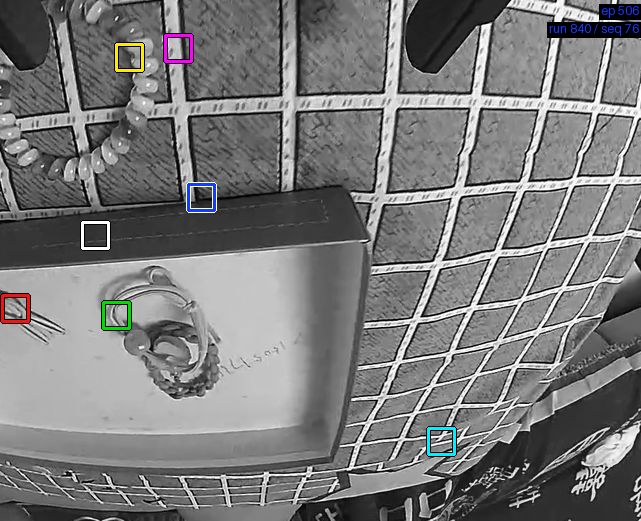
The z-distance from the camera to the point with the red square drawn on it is 6.9 inches.
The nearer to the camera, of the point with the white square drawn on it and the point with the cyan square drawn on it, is the point with the white square drawn on it.
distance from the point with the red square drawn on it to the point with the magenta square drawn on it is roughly 6.1 inches
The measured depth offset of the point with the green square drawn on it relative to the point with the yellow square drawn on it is 2.6 inches.
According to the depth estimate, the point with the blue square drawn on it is 6.3 inches from the camera.
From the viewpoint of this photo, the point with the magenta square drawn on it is 4.8 inches away.
